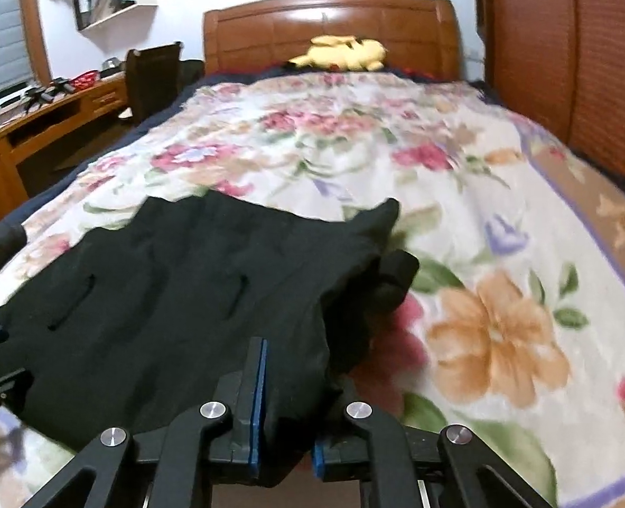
Prompt: If I'm looking through this camera, how far away is the spot at pixel column 365, row 64?
A: 271 centimetres
B: 135 centimetres
C: 542 centimetres
D: 67 centimetres
Response: B

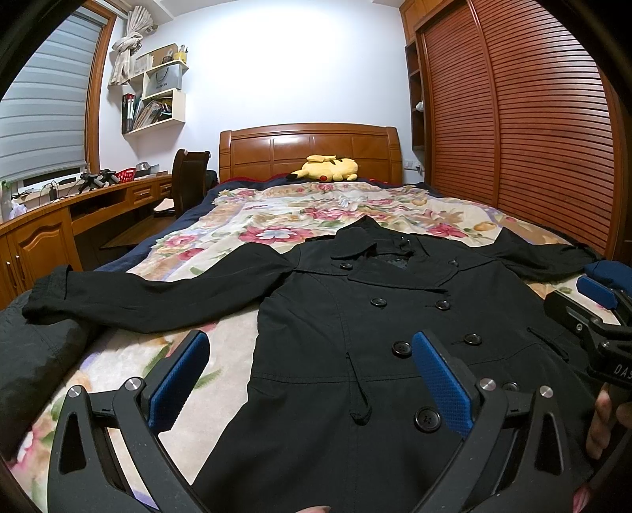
Prompt: If I'm looking through this camera, how far away is the spot at pixel column 108, row 324?
A: 6 centimetres
B: 13 centimetres
C: 25 centimetres
Response: C

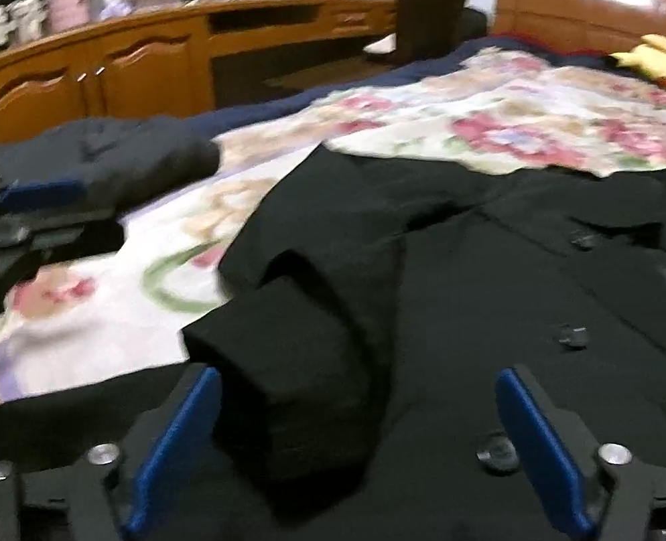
Prompt: If I'm looking through this camera, how far away is the spot at pixel column 132, row 9?
A: 418 centimetres
B: 58 centimetres
C: 112 centimetres
D: 216 centimetres
Response: C

